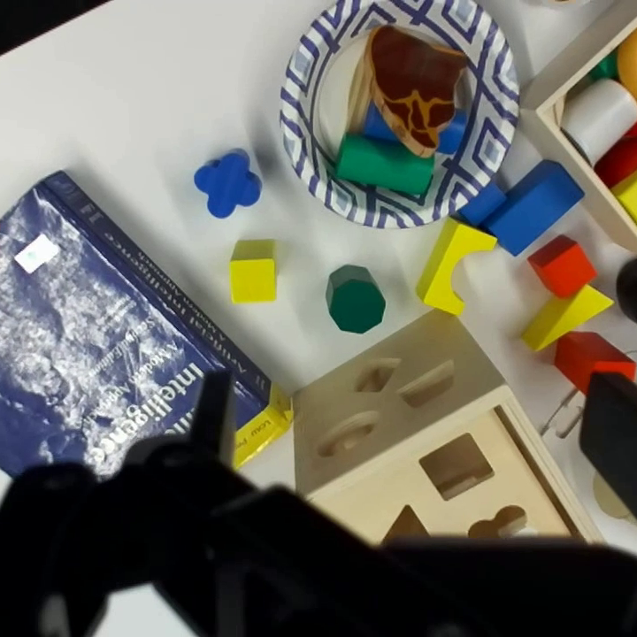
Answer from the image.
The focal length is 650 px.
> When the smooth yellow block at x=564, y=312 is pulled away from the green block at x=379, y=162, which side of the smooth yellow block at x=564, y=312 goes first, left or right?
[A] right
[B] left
A
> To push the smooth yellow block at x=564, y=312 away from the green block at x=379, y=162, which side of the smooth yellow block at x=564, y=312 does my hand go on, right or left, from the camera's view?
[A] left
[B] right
A
